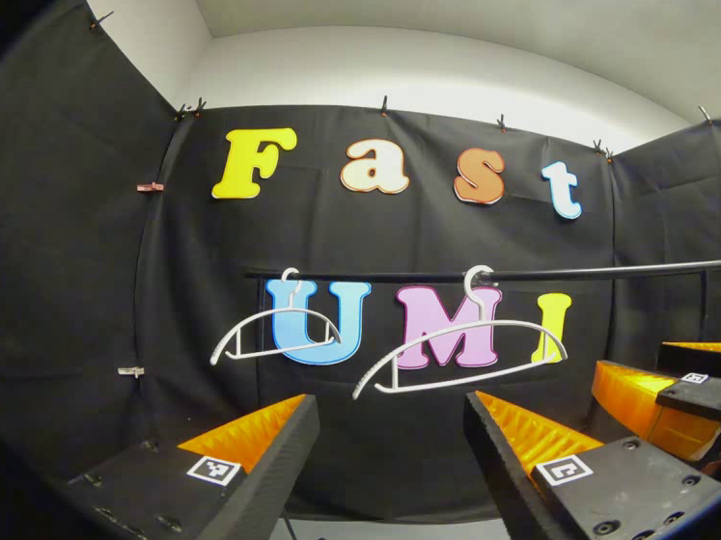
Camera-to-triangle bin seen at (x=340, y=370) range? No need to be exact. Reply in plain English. I can't find the triangle bin in this picture.
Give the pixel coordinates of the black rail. (x=604, y=272)
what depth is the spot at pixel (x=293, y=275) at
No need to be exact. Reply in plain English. I'd say 0.60 m.
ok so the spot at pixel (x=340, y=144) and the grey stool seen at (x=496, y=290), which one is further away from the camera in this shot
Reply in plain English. I can't answer that: there isn't a grey stool in the photo.
